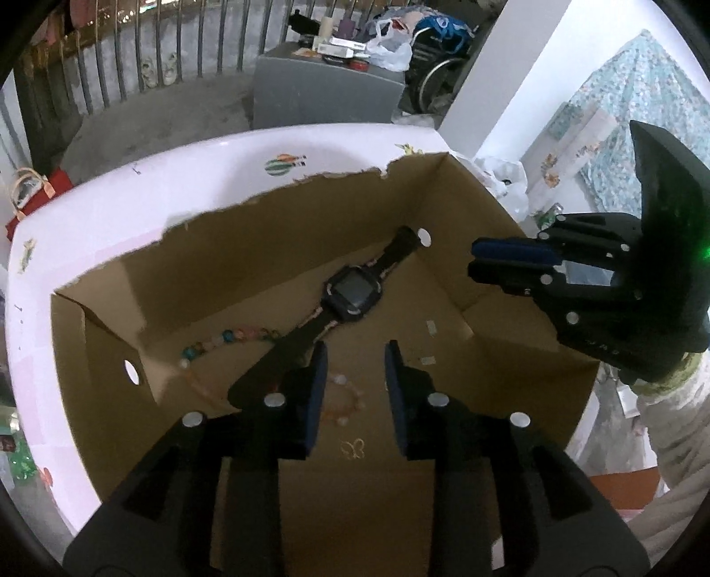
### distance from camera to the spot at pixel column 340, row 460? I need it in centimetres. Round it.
17

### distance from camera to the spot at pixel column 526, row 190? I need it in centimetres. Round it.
115

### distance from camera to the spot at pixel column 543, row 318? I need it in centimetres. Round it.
18

